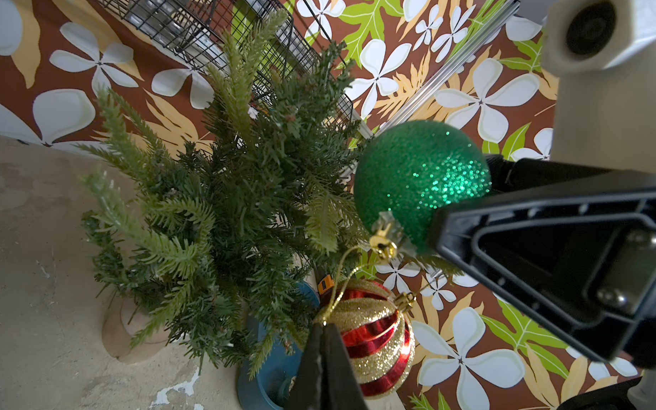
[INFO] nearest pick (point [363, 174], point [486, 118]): point [363, 174]
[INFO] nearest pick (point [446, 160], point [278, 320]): point [446, 160]
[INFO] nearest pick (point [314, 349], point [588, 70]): point [314, 349]
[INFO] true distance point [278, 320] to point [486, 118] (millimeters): 836
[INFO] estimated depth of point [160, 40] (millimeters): 259
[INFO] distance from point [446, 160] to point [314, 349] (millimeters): 77
